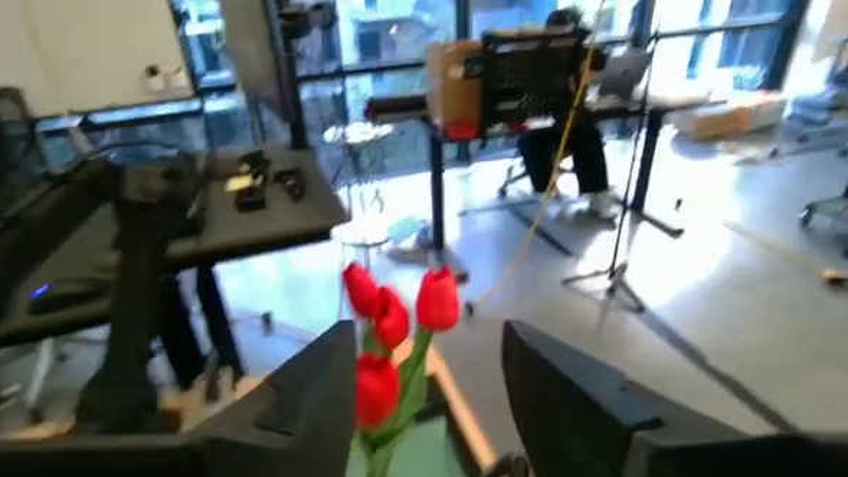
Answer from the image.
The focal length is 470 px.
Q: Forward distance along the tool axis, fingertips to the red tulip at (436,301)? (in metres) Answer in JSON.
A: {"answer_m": 0.208}
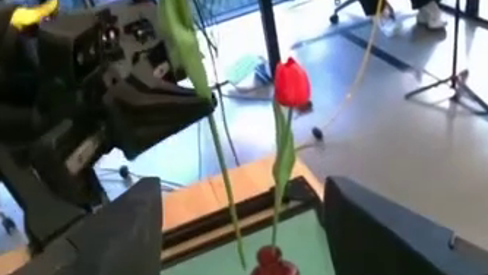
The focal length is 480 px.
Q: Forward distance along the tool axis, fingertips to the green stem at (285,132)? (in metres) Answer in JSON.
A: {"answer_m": 0.336}
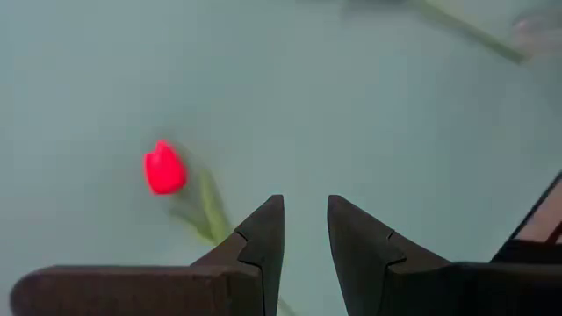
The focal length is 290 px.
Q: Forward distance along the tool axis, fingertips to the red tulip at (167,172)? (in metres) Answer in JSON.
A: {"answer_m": 0.137}
